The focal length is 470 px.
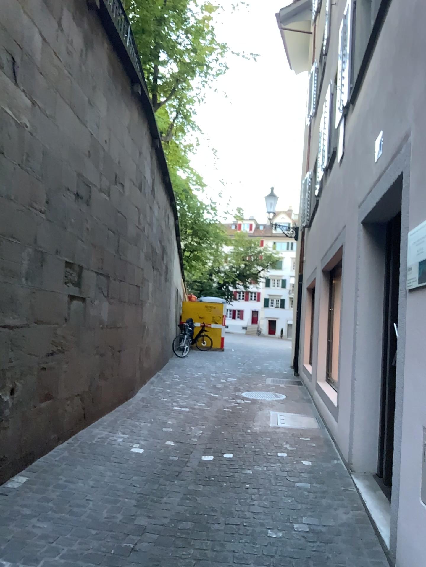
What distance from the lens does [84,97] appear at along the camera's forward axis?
15.3ft

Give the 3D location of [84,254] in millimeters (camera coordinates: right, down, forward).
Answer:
(-1301, -231, 4828)

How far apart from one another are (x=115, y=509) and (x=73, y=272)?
227 centimetres

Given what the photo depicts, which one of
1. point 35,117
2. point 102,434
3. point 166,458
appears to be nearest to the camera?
point 35,117

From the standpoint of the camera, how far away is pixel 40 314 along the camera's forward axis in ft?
12.4

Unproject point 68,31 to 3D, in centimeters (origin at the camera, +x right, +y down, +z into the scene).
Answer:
(-129, -222, 427)

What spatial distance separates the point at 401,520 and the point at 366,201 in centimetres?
219

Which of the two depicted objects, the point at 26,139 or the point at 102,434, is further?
the point at 102,434

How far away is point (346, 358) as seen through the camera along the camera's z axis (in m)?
4.38

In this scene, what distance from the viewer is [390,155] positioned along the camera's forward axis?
2.91 metres

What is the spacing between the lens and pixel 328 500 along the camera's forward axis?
3.24 m

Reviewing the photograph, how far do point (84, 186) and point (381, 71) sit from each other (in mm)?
2894

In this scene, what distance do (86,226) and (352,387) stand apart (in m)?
3.00

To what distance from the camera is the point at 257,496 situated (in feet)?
10.8

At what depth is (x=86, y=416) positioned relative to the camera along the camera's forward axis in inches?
194

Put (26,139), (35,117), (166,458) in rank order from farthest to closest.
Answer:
(166,458) → (35,117) → (26,139)

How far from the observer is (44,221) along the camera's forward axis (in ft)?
12.6

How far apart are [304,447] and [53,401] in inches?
93.7

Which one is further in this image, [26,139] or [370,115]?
[370,115]

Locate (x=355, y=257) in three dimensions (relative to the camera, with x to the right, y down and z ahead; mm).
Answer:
(1247, -179, 4141)

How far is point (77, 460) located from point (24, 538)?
121cm

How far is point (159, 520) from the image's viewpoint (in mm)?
2898
